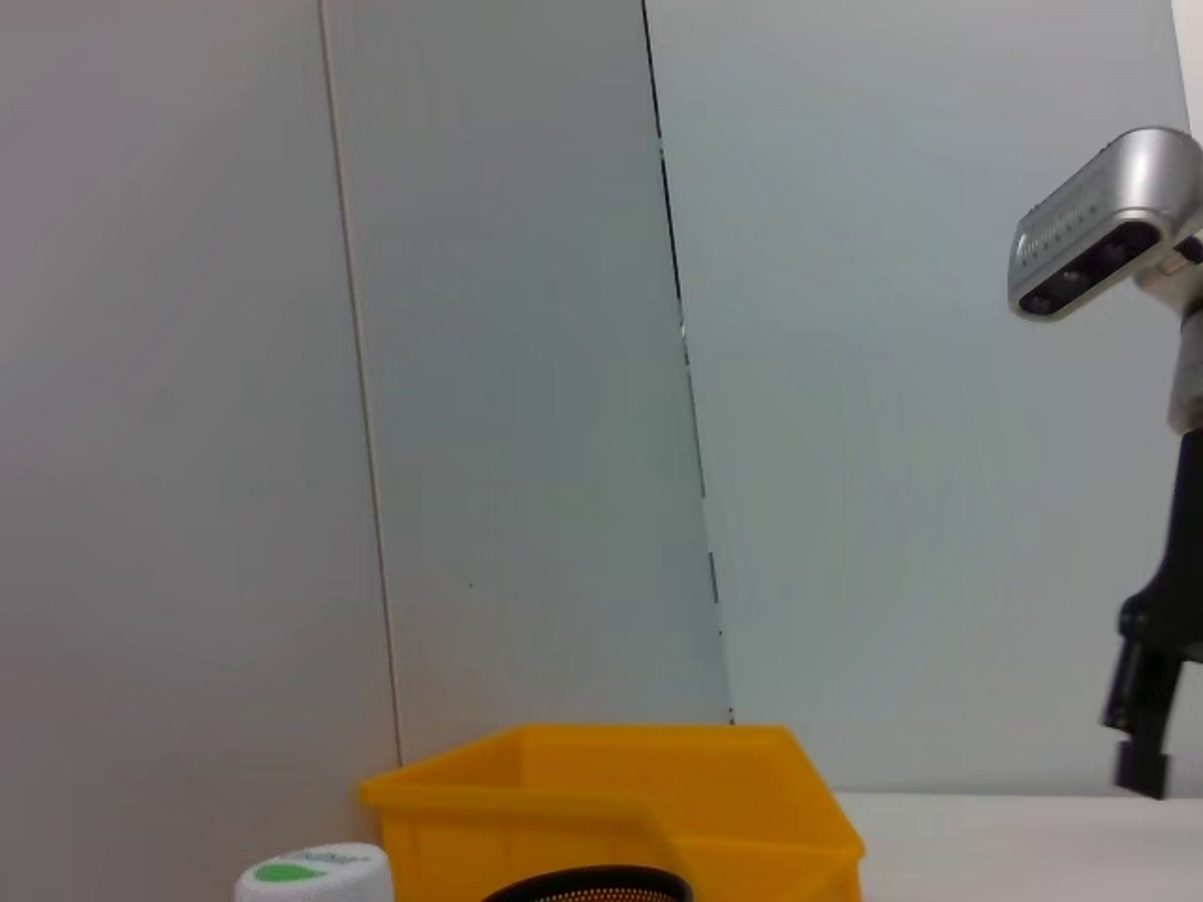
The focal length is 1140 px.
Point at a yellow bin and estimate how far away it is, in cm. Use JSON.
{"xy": [720, 807], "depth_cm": 65.0}
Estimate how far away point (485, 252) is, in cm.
78.5
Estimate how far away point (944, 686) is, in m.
0.930
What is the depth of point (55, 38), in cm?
51.8
